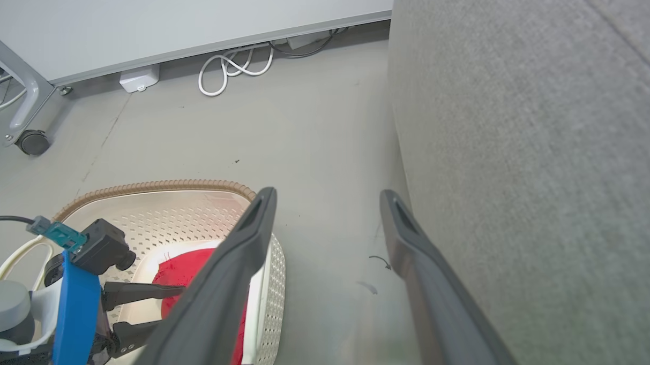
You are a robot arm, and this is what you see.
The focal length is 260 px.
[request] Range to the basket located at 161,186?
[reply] 31.0 centimetres
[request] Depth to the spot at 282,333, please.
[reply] 35.0 centimetres
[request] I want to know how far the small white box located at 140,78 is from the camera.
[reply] 68.6 centimetres
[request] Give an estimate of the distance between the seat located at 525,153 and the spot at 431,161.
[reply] 9.8 centimetres
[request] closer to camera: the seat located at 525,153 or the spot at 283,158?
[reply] the seat located at 525,153
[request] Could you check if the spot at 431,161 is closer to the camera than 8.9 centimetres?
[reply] no
